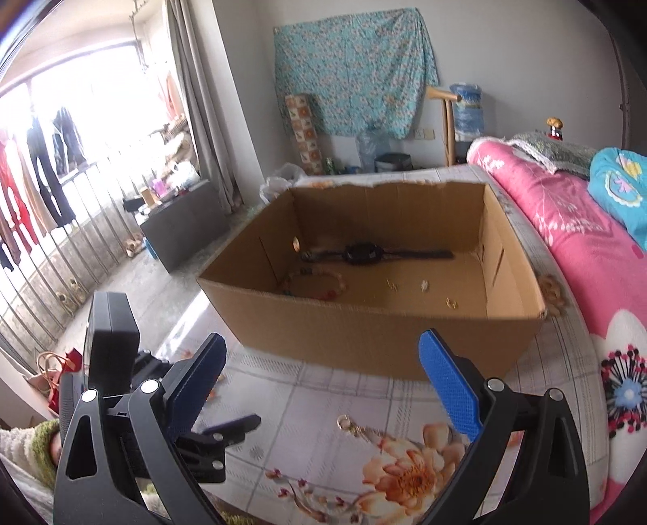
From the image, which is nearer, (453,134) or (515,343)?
(515,343)

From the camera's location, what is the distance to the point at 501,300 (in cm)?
20.0

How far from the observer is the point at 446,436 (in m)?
0.16

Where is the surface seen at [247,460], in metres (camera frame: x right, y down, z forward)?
(-0.070, 0.185, 0.177)

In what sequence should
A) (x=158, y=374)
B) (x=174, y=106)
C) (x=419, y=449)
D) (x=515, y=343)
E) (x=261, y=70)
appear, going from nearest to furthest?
1. (x=515, y=343)
2. (x=419, y=449)
3. (x=158, y=374)
4. (x=261, y=70)
5. (x=174, y=106)

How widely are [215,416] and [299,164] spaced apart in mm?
2137

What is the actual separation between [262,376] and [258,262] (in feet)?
0.48

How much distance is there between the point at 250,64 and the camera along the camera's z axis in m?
1.39

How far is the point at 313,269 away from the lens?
37.7cm

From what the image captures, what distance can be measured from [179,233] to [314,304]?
5.105 feet

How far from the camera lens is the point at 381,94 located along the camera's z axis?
1.59m

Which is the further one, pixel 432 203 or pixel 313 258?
pixel 313 258

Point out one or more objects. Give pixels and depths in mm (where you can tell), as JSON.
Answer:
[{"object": "open cardboard box", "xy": [364, 331], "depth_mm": 173}, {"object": "bead bracelet", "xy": [320, 283]}, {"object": "dark cabinet", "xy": [182, 222], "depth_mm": 1403}, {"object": "gold clasp charm", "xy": [352, 425], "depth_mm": 192}, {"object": "black watch", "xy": [364, 253], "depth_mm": 359}, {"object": "pink bedspread", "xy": [574, 226]}]

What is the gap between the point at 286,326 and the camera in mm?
210

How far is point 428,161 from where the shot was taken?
1.84 metres

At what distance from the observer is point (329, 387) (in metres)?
0.23

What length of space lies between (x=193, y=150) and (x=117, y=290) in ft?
4.14

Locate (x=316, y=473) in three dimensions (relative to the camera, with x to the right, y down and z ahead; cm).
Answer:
(-0.4, 17.9, 16.1)
